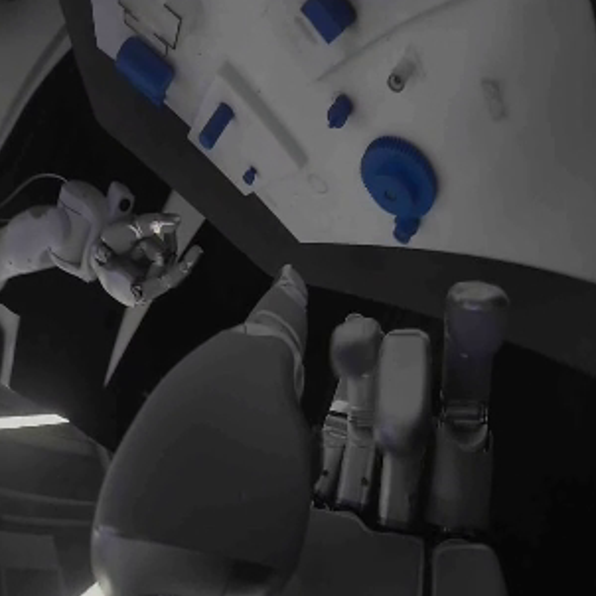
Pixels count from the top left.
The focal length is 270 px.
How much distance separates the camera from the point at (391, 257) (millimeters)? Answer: 320 mm
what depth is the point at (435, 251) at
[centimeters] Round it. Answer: 25 cm
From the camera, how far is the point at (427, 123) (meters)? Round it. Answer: 0.15 m
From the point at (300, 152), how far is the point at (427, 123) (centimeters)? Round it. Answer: 13 cm
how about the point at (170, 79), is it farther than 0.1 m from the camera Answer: Yes
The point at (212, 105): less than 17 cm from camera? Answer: No
